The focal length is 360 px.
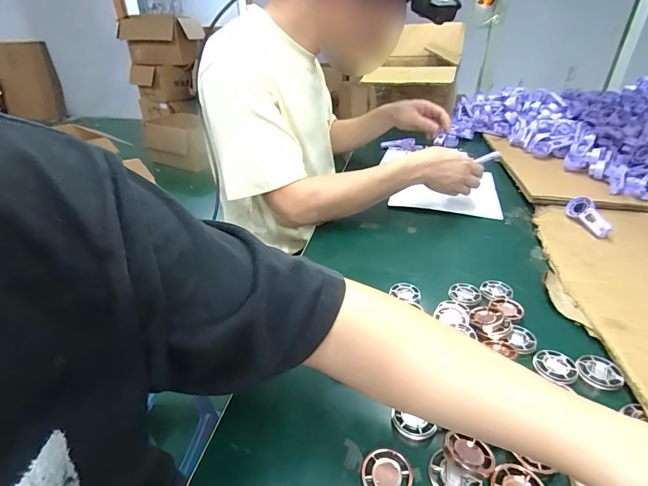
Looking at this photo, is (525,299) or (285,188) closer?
(525,299)

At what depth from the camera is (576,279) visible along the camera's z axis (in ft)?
1.60

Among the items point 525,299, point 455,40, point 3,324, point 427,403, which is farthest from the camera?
point 455,40

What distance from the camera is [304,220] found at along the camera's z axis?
628 mm

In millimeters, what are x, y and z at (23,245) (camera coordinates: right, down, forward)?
(-144, 1, 174)

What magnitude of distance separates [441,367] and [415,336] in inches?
1.05

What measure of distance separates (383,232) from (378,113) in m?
0.37

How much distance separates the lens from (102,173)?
20.9cm

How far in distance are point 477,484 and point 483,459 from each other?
0.02 metres

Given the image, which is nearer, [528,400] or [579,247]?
[528,400]

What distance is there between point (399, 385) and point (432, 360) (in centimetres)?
3.2

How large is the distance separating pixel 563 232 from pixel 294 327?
1.789 feet

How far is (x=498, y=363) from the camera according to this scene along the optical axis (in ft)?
0.83

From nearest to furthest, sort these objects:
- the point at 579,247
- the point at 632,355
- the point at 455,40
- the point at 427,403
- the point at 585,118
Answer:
the point at 427,403 < the point at 632,355 < the point at 579,247 < the point at 585,118 < the point at 455,40

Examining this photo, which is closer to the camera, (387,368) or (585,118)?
(387,368)

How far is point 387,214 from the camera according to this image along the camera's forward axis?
2.321 feet

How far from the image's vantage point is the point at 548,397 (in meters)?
0.23

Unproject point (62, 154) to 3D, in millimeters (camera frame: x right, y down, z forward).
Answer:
(-143, -49, 199)

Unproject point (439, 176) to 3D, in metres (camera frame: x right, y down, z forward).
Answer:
(0.205, -0.118, 0.643)

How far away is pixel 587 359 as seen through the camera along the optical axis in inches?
14.77

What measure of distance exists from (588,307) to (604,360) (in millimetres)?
85

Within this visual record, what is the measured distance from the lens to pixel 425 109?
826 millimetres

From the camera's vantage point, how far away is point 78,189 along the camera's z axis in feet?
0.64
